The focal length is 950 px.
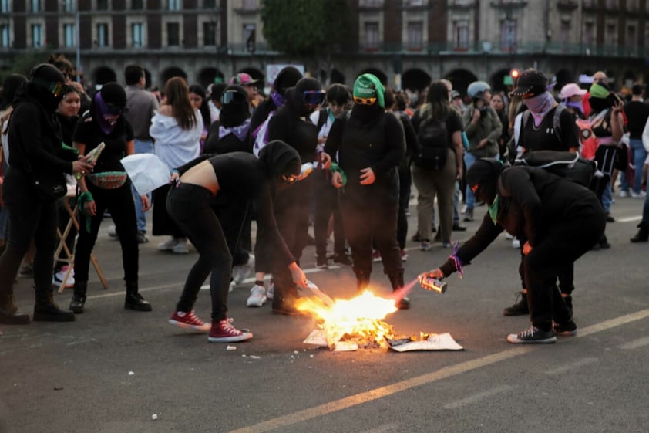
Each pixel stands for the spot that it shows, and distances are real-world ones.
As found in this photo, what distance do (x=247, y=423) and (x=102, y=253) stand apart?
22.8 feet

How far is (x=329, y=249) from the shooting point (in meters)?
12.3

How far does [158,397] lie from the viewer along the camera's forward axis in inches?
232

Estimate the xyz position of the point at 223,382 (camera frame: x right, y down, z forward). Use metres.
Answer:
(-0.67, 1.09, 6.24)

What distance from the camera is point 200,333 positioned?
302 inches

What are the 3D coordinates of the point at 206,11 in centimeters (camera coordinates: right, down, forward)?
(-980, -1693, 7850)

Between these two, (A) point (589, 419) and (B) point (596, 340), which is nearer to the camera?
(A) point (589, 419)

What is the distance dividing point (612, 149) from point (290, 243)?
26.1 feet

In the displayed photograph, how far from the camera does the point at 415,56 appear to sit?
240ft

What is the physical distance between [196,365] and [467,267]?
15.9 feet

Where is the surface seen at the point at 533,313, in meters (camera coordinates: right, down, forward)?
(1.60, 0.74, 7.23)

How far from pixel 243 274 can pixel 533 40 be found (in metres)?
62.1

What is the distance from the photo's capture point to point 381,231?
28.0 feet

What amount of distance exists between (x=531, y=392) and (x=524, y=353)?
3.34 feet

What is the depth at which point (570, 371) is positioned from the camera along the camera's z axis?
642 cm

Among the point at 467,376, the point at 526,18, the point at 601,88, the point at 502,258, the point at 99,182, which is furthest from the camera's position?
the point at 526,18

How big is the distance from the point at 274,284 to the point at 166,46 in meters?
73.7

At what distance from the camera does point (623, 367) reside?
257 inches

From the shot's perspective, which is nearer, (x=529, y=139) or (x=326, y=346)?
(x=326, y=346)

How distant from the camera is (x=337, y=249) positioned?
11156 millimetres

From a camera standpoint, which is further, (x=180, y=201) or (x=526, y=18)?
(x=526, y=18)

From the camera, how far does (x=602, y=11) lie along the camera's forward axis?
7275 centimetres

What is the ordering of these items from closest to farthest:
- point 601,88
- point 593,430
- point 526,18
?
point 593,430
point 601,88
point 526,18
